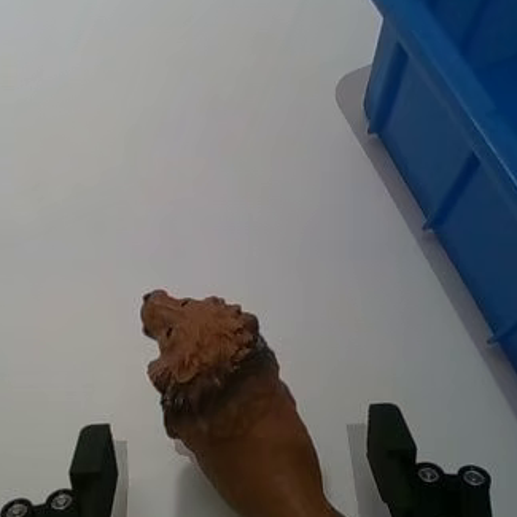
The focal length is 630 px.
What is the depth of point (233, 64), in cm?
27.1
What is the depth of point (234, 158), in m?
0.25
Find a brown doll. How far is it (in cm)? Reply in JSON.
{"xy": [226, 401], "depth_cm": 14.3}
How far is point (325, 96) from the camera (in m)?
0.26
